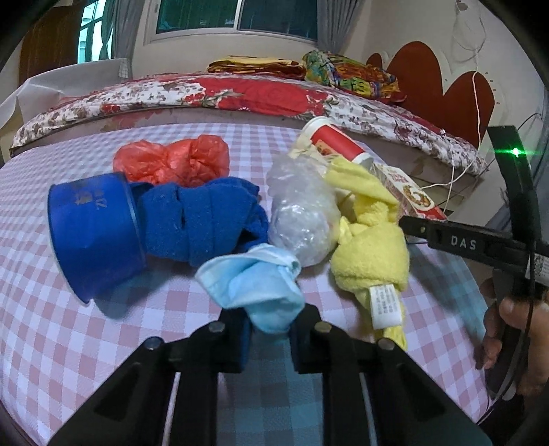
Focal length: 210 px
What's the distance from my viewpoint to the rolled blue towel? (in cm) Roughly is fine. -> ~11 cm
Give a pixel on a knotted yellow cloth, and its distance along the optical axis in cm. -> (x=371, y=254), 10 cm
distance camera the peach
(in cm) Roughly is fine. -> I don't see any peach in this image.
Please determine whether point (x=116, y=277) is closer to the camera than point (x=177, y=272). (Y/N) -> Y
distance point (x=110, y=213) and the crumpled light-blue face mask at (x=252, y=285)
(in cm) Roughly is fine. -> ~8 cm
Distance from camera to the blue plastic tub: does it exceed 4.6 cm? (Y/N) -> Y
